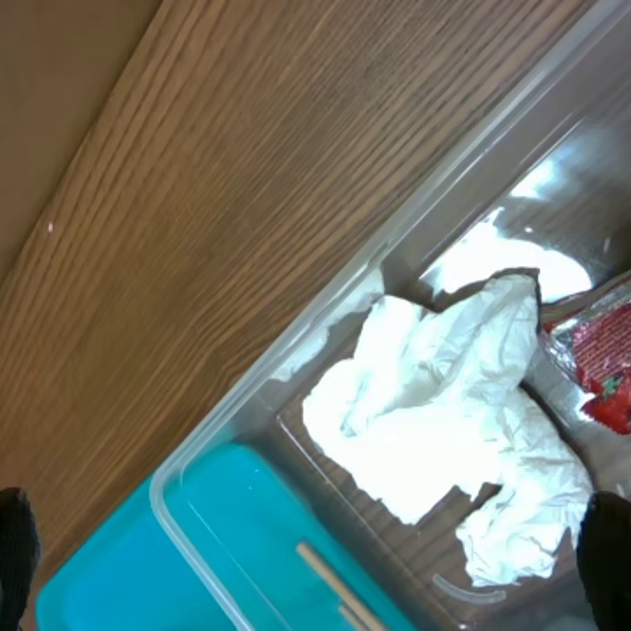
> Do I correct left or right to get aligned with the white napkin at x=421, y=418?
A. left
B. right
B
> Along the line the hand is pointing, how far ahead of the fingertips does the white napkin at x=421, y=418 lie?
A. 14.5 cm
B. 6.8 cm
A
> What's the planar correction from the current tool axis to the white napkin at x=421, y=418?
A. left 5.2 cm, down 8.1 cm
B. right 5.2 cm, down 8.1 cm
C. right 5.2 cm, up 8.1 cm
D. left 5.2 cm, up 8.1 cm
B
